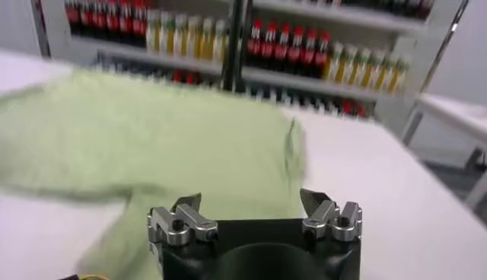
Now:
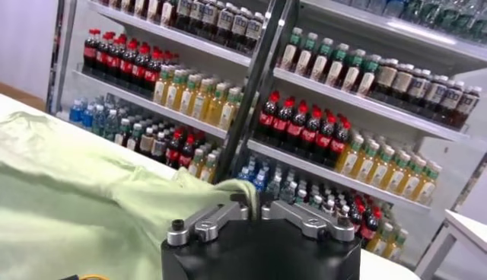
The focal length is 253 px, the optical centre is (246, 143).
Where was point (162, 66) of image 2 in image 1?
[147, 13]
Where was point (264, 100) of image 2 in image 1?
[249, 28]
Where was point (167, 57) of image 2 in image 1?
[148, 4]
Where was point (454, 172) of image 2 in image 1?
[421, 61]
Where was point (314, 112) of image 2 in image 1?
[296, 31]
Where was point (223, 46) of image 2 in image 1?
out of view
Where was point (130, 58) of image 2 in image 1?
[115, 12]
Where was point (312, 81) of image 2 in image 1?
[289, 2]
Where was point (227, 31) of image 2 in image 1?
out of view
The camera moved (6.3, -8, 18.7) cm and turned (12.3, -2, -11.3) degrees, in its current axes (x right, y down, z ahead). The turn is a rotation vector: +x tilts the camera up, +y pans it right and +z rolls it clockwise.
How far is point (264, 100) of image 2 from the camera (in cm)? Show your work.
Match in image 1: (249, 28)
Lens distortion: small
Without the rotation = (249, 28) rotated by (-12.3, 2, 11.3) degrees = (273, 91)
Shift in x = 273 - 264 = 9 px, too small to triangulate
Estimated depth ≈ 120.9 cm
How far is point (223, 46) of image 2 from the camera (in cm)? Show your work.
Match in image 1: out of view, so can't triangulate
Estimated depth ≈ 118.2 cm
